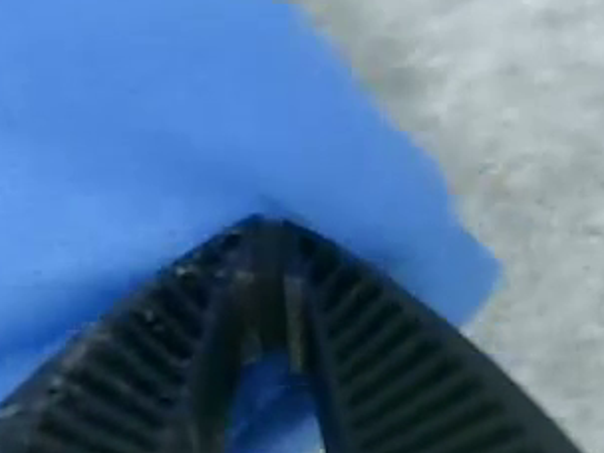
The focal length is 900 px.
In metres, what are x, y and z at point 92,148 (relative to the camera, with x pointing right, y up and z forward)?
(-0.028, 0.011, 0.122)

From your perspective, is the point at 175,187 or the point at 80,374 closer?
the point at 80,374

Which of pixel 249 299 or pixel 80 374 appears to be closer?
pixel 80 374

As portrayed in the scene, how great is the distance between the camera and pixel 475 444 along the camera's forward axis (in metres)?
0.093

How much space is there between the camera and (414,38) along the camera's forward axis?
0.122m

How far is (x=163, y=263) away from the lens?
129 mm

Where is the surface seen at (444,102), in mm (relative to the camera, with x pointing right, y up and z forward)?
(20, 18, 127)

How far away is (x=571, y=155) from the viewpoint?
13.5cm

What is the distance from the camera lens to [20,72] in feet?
0.379

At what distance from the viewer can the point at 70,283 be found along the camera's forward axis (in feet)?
0.426

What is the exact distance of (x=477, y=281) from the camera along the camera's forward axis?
142 millimetres

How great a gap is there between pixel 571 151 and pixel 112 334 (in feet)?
0.238

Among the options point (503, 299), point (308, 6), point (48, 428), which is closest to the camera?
point (48, 428)

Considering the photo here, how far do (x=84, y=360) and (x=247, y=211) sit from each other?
0.035 metres

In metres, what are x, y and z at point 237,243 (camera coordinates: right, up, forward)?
(-0.009, -0.002, 0.124)

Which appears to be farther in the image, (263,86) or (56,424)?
(263,86)

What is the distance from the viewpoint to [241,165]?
126mm

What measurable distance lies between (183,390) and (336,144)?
0.042 meters

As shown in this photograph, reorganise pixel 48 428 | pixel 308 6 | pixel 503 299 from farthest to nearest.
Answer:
1. pixel 503 299
2. pixel 308 6
3. pixel 48 428

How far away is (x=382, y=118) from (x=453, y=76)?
12mm

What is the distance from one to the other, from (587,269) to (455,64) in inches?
1.69

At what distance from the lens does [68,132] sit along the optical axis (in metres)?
0.121

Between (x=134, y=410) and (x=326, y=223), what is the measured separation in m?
0.045
